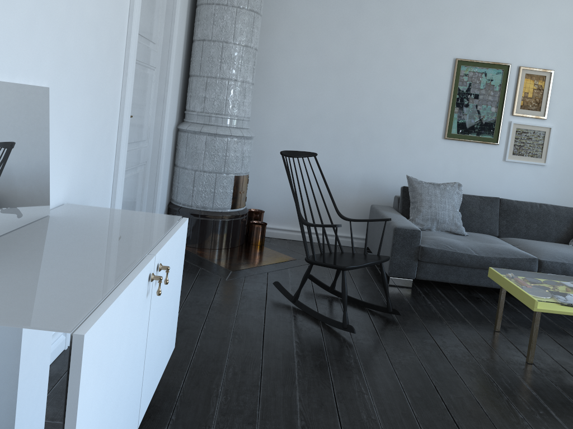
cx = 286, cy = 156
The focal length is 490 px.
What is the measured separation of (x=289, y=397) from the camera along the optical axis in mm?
2195

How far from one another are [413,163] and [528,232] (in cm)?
123

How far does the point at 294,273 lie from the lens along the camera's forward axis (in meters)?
3.95

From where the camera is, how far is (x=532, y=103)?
196 inches

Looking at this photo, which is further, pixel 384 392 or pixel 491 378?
pixel 491 378

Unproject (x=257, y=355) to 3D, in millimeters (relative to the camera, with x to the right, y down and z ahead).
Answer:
(-148, 1031, 2539)

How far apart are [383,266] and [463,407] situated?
111 cm

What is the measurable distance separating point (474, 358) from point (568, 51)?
11.7 ft

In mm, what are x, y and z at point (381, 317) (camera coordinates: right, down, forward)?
(630, 1070, 3255)

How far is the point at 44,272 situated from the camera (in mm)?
7950

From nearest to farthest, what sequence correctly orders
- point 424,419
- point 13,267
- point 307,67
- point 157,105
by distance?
point 424,419
point 157,105
point 307,67
point 13,267

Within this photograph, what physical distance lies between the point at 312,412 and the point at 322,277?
185 centimetres

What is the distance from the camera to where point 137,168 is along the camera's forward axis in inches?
141

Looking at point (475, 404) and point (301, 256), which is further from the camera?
point (301, 256)

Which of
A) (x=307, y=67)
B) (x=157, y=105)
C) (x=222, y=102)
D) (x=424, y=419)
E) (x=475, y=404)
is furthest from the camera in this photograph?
(x=307, y=67)

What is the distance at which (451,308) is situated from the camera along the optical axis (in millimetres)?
3583

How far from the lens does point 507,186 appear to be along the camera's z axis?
506 centimetres

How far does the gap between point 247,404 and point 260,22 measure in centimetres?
333

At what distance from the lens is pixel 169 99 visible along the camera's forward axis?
3963 mm

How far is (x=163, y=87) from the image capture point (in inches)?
152

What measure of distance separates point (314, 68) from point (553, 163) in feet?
8.65

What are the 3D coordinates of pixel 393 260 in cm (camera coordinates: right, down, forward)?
(85, 83, 391)
